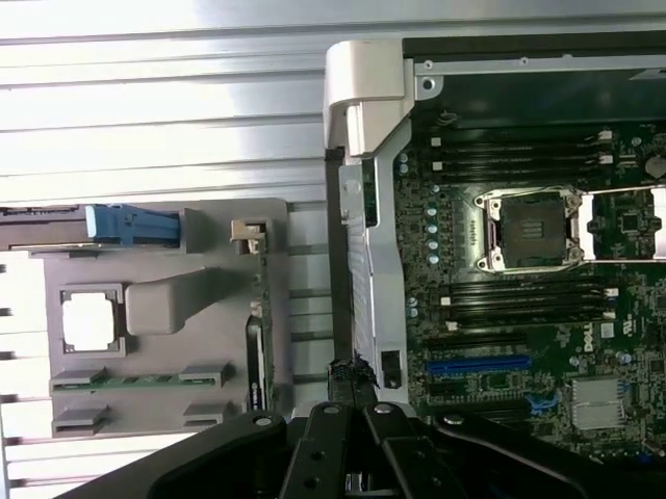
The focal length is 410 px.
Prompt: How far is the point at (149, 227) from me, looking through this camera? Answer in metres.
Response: 0.272 m

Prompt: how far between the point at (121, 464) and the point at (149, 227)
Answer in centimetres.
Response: 24.6 cm

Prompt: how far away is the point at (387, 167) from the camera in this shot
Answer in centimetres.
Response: 22.0 cm

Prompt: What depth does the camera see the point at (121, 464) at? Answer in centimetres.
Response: 37.4 cm

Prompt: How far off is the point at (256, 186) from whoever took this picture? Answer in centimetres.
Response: 36.9 cm

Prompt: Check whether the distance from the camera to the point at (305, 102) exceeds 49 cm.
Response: no

